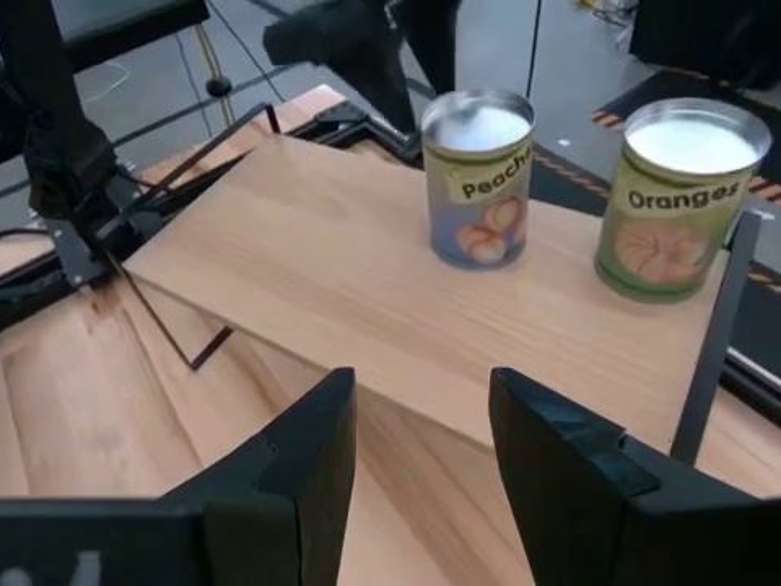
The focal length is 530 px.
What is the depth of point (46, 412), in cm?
52.2
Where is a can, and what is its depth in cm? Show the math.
Position in the image: (697, 140)
Edges: (622, 293), (713, 102)
Size in pixels = √((713 − 622)² + (293 − 102)²) = 212 px
Actual size ≈ 11.6 cm
Depth = focal length × actual size ÷ size in pixels = 530 × 11.6 ÷ 212 = 29.0 cm
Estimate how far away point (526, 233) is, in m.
0.380
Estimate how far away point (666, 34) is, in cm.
220.7
